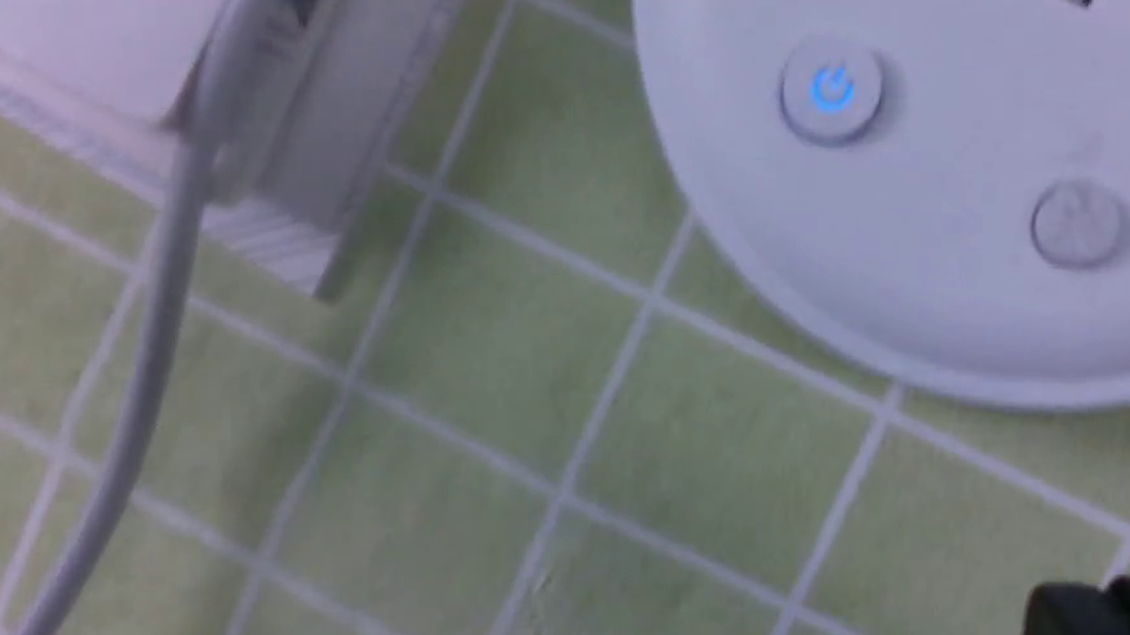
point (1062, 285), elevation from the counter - 1.2 in.
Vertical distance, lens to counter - 8.5 in.
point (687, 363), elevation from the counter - 0.0 in.
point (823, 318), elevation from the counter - 1.1 in.
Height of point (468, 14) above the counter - 0.0 in.
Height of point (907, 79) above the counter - 1.2 in.
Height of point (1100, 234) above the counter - 1.2 in.
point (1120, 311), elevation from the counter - 1.1 in.
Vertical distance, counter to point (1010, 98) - 1.2 in.
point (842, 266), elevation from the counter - 1.1 in.
